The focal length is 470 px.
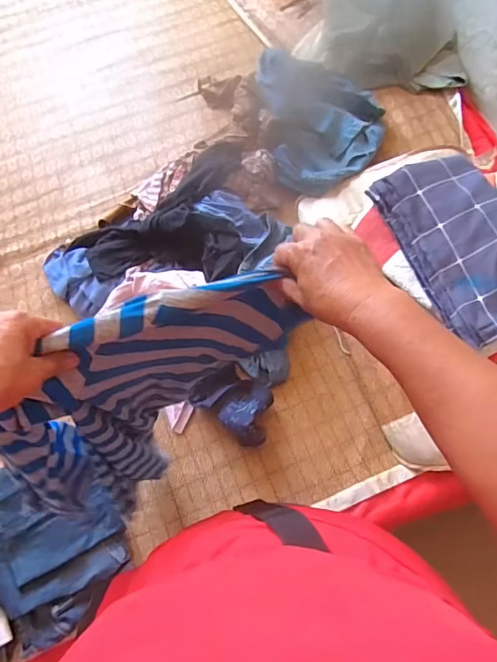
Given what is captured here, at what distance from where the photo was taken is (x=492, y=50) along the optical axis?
1.046 meters

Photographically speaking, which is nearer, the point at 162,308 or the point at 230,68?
the point at 162,308

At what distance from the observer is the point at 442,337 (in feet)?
1.187

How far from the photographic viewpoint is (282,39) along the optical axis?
4.092ft

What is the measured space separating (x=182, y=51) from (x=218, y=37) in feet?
0.351

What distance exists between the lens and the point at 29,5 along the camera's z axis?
4.552ft

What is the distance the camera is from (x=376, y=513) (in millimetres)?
889

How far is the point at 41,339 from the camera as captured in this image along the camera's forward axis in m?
0.404

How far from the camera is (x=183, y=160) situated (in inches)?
42.40

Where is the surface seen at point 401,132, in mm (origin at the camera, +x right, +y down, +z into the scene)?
(373, -484, 1141)

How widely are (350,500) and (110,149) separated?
99.0cm

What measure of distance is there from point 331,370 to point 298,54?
2.744ft

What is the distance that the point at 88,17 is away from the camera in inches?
52.94

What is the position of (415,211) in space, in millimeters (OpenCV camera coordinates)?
(308, -220, 866)

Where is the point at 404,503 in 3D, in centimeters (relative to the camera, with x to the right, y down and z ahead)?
(29.3, 32.4, 88.7)

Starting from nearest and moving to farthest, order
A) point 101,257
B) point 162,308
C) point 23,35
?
1. point 162,308
2. point 101,257
3. point 23,35

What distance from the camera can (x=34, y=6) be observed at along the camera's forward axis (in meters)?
1.383

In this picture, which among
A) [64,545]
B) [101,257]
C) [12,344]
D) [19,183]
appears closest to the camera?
[12,344]

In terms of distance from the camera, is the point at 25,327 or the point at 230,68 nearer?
the point at 25,327

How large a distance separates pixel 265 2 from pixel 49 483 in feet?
4.316

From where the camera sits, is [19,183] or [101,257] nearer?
[101,257]

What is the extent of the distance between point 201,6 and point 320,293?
128.6cm

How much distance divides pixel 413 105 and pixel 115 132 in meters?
0.746
